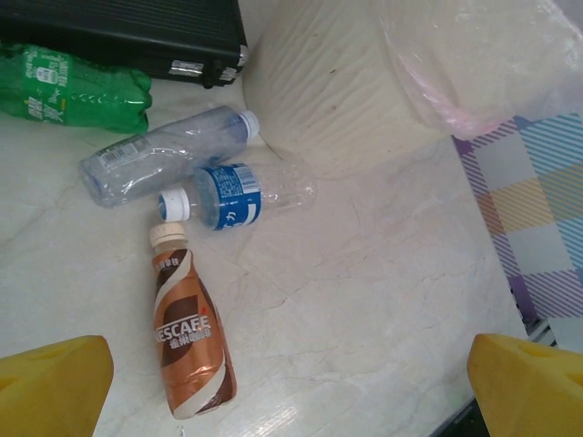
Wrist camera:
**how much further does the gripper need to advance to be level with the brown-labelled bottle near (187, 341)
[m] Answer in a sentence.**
Ignoring sideways offset, the brown-labelled bottle near (187, 341) is ahead of the fingertips along the tool axis by 0.147 m.

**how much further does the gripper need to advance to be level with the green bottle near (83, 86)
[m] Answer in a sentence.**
Ignoring sideways offset, the green bottle near (83, 86) is ahead of the fingertips along the tool axis by 0.245 m.

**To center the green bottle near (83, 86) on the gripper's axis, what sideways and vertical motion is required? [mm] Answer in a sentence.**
The sideways and vertical offset from the gripper's axis to the green bottle near (83, 86) is 169 mm left and 42 mm up.

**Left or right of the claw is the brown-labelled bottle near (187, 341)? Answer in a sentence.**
With the gripper as reference, the brown-labelled bottle near (187, 341) sits to the left.

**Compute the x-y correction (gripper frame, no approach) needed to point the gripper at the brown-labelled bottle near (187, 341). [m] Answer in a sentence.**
The sideways and vertical offset from the gripper's axis to the brown-labelled bottle near (187, 341) is 0.080 m left and 0.142 m down.

